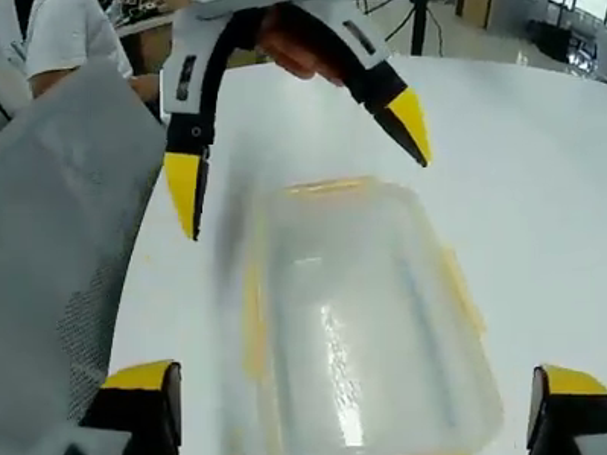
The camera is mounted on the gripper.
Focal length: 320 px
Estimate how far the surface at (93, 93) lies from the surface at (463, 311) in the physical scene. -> Approximately 44.8cm
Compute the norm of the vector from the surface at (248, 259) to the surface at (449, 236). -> Approximately 17.8cm
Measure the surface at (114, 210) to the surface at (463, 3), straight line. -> Approximately 502.4cm
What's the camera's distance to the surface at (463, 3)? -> Approximately 334.1cm
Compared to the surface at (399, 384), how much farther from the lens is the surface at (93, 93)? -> Approximately 11.4cm
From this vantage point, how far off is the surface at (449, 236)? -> Approximately 26.5cm
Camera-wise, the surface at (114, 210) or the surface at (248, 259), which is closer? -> The surface at (248, 259)
